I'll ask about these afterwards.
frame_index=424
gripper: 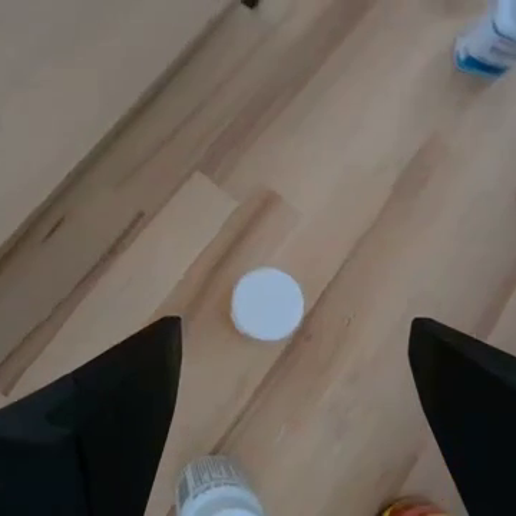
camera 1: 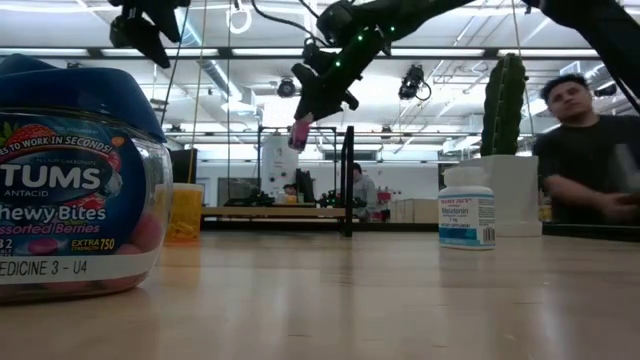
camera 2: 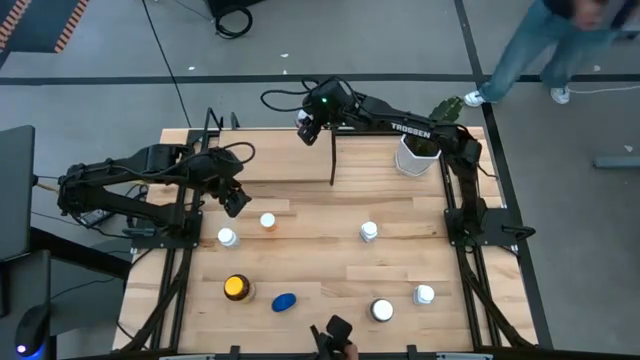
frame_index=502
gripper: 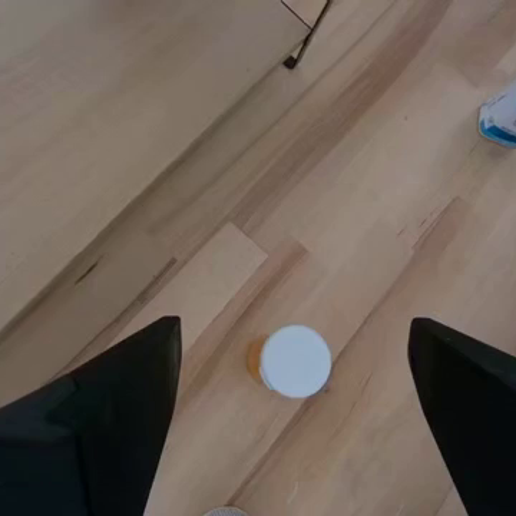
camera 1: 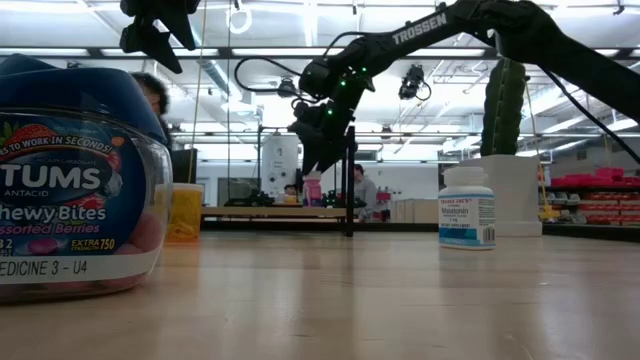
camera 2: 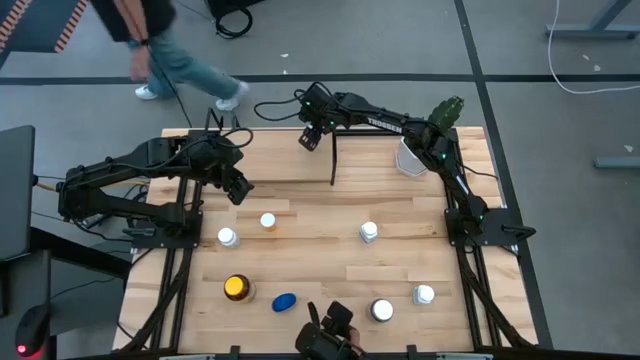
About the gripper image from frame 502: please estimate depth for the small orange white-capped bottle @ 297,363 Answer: 0.290 m
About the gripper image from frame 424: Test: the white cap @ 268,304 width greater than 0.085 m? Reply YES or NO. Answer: NO
